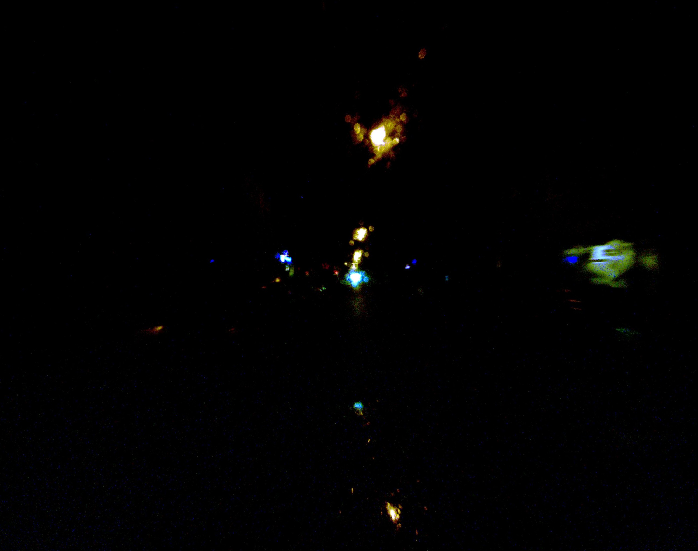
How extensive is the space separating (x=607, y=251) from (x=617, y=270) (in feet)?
9.95

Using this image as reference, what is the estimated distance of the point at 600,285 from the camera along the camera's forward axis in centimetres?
940

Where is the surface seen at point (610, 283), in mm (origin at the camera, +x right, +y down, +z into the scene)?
(9433, 193, 8889)

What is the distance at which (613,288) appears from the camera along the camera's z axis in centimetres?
877

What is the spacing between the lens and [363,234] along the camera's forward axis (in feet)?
130

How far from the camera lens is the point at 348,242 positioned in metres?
42.0

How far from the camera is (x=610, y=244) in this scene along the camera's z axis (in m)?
8.99

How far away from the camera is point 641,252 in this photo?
330 inches

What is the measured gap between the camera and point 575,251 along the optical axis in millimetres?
10870

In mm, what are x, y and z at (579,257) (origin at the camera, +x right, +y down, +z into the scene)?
(9502, -880, 10173)

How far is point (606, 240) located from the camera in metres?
8.90

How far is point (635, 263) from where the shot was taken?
8.12 metres

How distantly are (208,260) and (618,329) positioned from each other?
11712mm

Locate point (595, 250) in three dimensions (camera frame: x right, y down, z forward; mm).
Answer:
(10844, -1208, 10859)
